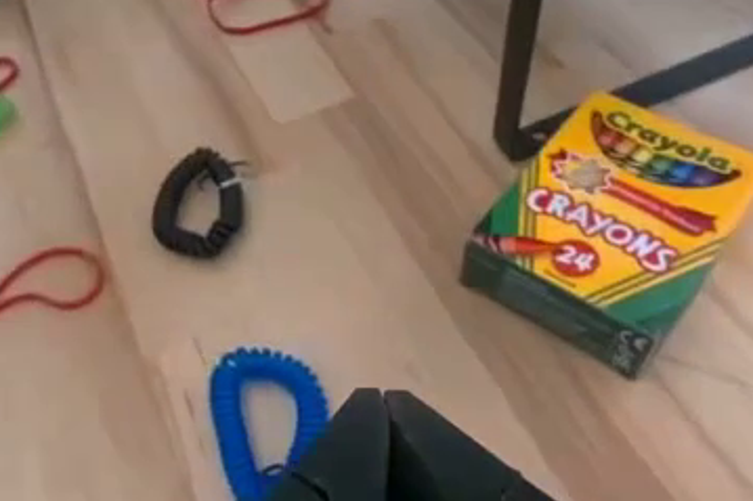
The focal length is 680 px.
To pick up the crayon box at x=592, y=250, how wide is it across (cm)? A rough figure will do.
7 cm
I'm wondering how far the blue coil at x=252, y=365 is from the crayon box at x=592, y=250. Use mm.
125 mm
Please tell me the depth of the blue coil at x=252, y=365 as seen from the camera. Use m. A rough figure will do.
0.25 m
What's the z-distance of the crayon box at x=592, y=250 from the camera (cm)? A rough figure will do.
23 cm
